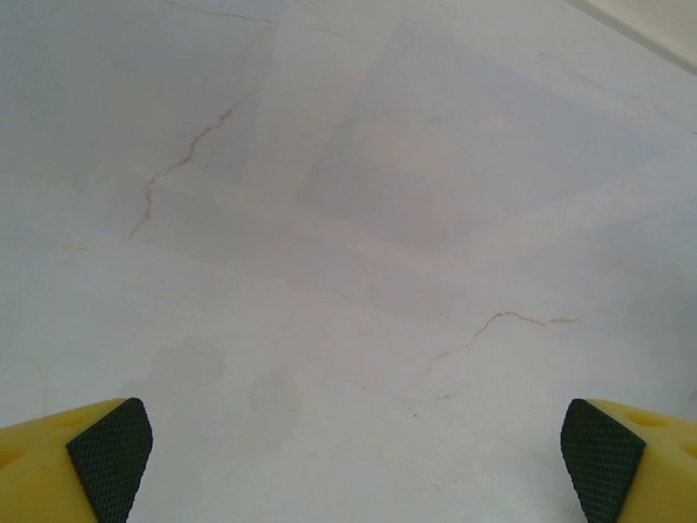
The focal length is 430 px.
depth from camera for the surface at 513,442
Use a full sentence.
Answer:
The range from the camera to the surface at 513,442 is 26.3 cm.
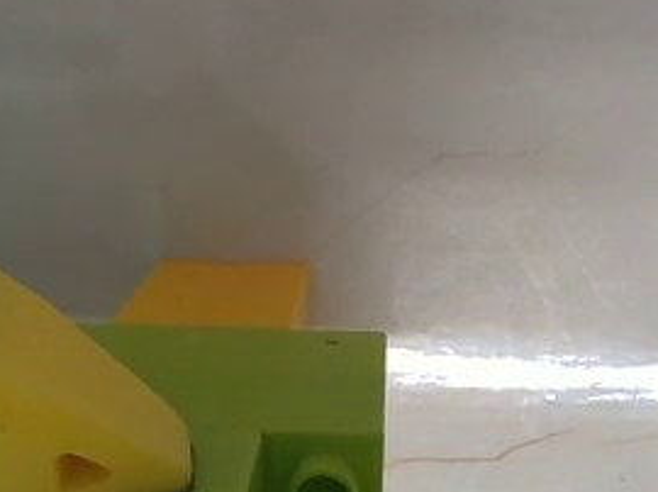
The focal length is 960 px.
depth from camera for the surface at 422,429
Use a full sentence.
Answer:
The range from the camera to the surface at 422,429 is 20.7 cm.
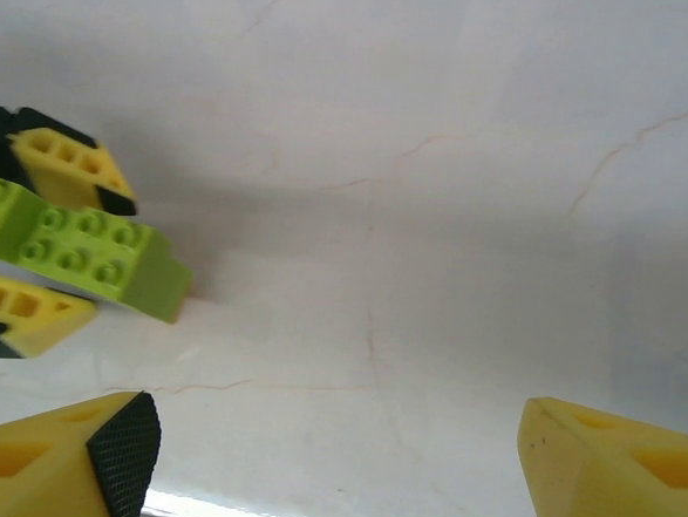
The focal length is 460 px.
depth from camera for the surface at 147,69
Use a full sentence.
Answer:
The range from the camera to the surface at 147,69 is 34.7 cm.
